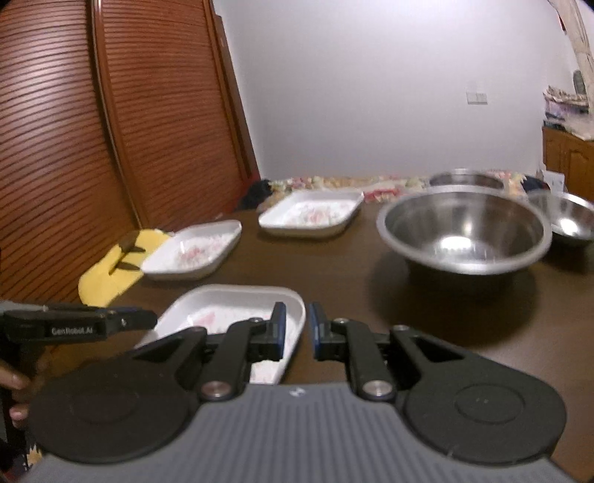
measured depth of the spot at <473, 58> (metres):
1.35
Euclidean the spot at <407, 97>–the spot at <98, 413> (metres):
2.18
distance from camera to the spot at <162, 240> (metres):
0.75
